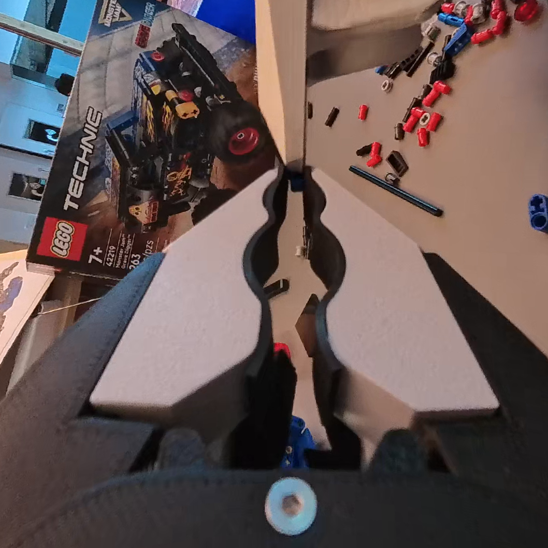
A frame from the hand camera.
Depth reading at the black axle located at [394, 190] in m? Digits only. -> 0.24
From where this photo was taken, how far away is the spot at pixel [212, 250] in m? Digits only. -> 0.10
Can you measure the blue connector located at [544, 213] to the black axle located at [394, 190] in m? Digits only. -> 0.10
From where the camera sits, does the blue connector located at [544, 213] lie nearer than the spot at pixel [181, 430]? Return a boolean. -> false
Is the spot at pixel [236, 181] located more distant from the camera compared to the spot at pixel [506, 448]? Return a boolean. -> true
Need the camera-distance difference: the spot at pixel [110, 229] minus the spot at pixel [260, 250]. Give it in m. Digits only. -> 0.24
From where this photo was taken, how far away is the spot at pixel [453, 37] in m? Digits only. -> 0.21
